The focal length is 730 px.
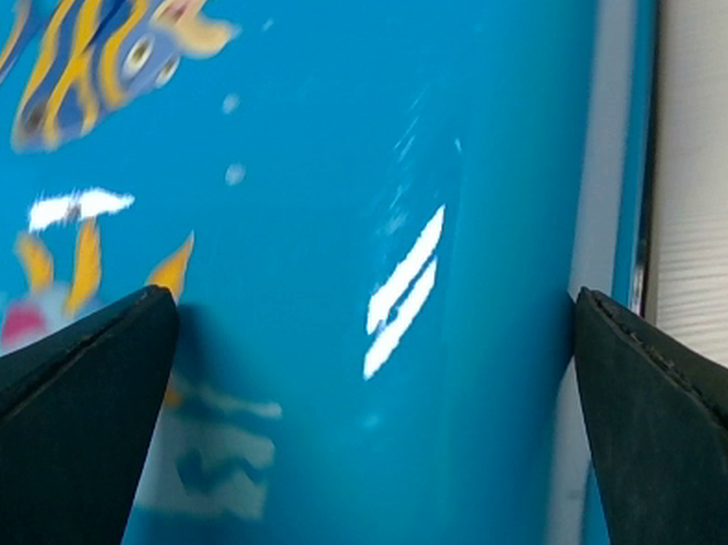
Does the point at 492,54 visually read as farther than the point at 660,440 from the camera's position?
Yes

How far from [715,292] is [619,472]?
0.758ft

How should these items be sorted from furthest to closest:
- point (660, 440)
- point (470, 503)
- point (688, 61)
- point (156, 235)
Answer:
1. point (688, 61)
2. point (156, 235)
3. point (470, 503)
4. point (660, 440)

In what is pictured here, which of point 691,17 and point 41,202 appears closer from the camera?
point 41,202

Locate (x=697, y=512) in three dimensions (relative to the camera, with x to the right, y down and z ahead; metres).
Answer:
(0.040, 0.029, 0.087)

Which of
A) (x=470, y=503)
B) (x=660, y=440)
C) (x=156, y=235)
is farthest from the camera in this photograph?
(x=156, y=235)

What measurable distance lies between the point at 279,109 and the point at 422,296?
0.181ft

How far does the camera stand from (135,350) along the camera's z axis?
0.430 feet

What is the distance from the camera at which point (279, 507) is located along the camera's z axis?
141 mm

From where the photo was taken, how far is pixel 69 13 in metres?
0.192

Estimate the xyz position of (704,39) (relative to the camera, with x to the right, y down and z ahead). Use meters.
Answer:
(0.168, -0.114, 0.340)

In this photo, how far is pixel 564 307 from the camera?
0.478ft

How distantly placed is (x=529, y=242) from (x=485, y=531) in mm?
54

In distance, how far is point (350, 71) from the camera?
0.157 m

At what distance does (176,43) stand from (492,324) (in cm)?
10.4

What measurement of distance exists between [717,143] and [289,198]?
0.256 meters

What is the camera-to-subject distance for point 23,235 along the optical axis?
0.179m

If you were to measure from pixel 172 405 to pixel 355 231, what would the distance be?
5.2cm

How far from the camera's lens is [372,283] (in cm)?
14.2

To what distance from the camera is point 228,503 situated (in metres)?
0.145

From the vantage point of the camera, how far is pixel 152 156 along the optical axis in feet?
0.559

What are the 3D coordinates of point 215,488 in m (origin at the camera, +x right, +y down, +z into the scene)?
(-0.029, 0.042, 0.146)
